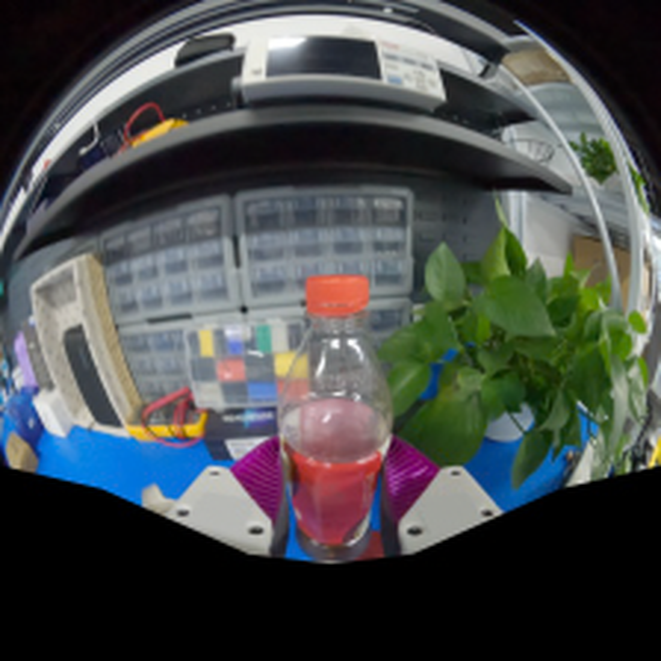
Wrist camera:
Does the surface at (488, 317) sit beyond the 10 centimetres mark from the camera? Write 1 for yes and 0 for no. 1
Does the surface at (202, 488) sit beyond the 20 centimetres mark from the camera? Write 1 for yes and 0 for no. 0
Does the surface at (532, 337) sit beyond the 40 centimetres mark from the camera? Write 1 for yes and 0 for no. 0
Does the surface at (287, 160) sit beyond the 16 centimetres mark from the camera? Write 1 for yes and 0 for no. 1
Does the surface at (473, 464) sit beyond the 10 centimetres mark from the camera? Write 1 for yes and 0 for no. 1
Does the surface at (334, 423) sit beyond the 20 centimetres mark from the camera? Write 1 for yes and 0 for no. 0
